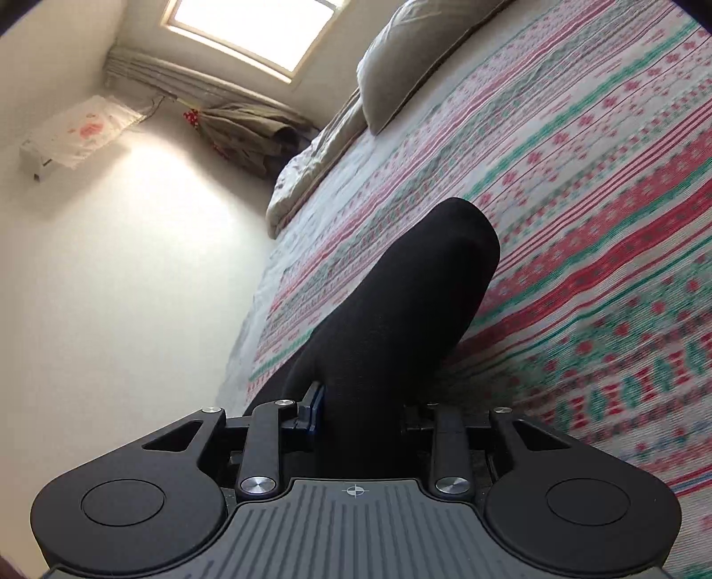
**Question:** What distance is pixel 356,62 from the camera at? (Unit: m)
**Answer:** Approximately 1.860 m.

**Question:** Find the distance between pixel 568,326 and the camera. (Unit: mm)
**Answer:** Approximately 144 mm.

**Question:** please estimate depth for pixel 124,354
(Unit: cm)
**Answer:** Approximately 127.3 cm.

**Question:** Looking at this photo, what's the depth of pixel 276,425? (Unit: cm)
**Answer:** Approximately 8.3 cm.

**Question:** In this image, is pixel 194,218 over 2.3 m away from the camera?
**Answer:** Nope.

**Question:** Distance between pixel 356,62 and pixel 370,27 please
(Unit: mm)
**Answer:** Approximately 292 mm.

